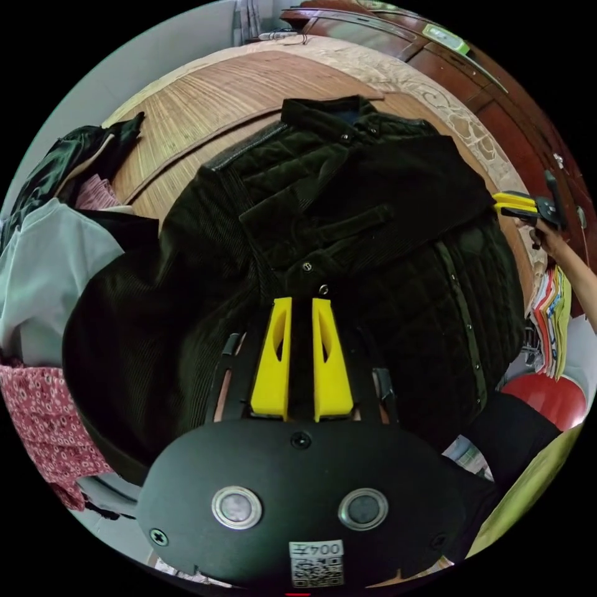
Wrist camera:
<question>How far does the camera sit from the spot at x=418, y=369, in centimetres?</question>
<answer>18.4</answer>
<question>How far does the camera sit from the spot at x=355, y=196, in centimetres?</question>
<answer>16.8</answer>
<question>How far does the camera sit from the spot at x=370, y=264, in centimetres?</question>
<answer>17.8</answer>
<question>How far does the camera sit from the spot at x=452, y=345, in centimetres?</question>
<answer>18.5</answer>
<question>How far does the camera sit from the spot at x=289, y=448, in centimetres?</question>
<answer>4.3</answer>
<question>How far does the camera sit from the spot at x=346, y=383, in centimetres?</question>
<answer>6.9</answer>
